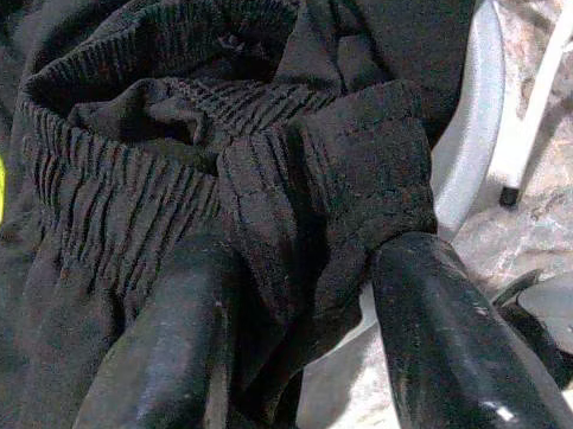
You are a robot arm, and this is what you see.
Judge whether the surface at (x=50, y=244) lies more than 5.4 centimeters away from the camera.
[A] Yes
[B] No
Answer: A
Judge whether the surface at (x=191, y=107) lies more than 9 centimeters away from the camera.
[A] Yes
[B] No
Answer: A
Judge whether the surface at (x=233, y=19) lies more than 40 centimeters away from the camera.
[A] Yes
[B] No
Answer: B
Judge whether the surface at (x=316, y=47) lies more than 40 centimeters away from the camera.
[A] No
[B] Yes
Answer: A
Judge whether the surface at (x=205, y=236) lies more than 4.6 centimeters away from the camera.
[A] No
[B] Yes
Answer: B
